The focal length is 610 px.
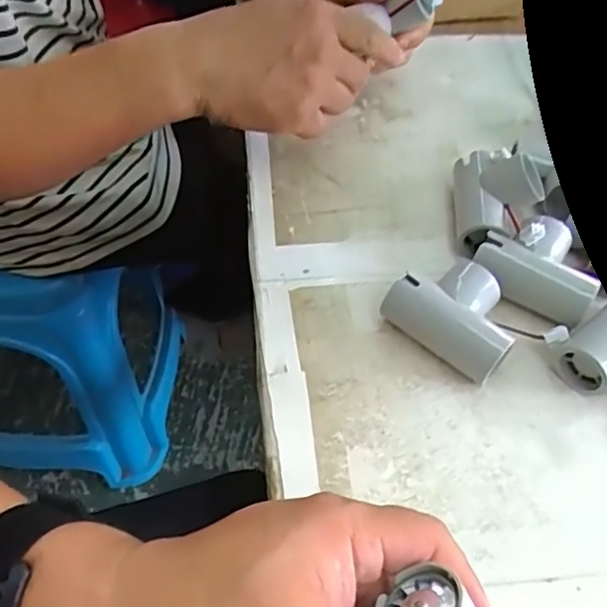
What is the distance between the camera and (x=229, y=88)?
1.285 feet

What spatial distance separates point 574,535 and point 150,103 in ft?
1.158

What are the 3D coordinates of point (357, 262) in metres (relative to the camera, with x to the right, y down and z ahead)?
(0.036, -0.028, 0.411)

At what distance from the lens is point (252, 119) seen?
41.4 centimetres

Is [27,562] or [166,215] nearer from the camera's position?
[27,562]

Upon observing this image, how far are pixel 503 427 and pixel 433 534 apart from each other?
0.122 m

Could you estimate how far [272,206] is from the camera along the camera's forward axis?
438 mm

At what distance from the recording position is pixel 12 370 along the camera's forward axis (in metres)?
1.173

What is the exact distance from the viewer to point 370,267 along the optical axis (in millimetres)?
408

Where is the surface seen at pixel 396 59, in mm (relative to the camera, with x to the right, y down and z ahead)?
(67, -176, 443)

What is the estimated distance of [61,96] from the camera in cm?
37.9

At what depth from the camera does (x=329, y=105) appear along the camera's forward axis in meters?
0.427

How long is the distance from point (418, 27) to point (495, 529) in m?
0.369

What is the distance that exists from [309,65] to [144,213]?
13.28 inches

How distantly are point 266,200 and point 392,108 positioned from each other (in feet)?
0.509

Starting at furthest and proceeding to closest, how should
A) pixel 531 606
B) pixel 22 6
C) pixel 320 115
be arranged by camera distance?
1. pixel 22 6
2. pixel 320 115
3. pixel 531 606

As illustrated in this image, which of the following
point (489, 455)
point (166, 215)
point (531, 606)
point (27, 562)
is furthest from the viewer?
point (166, 215)

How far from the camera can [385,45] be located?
16.43 inches

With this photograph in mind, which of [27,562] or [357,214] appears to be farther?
[357,214]

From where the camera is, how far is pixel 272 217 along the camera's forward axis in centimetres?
43.2

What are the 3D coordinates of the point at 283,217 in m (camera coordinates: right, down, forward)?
(-0.014, -0.060, 0.431)

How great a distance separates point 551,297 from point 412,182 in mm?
140

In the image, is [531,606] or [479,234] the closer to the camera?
[531,606]
